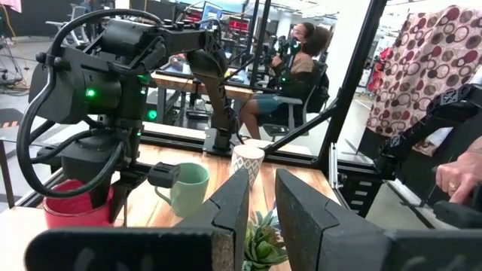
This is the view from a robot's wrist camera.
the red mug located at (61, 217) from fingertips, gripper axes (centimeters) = 24.2 to the left / 14.5 down / 15.7 forward
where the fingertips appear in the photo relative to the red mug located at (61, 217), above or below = above
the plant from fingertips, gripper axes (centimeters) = 2.5 to the right / 24.4 down / 19.9 forward
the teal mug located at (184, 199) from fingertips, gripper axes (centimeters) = 13.5 to the left / 24.8 down / 34.8 forward
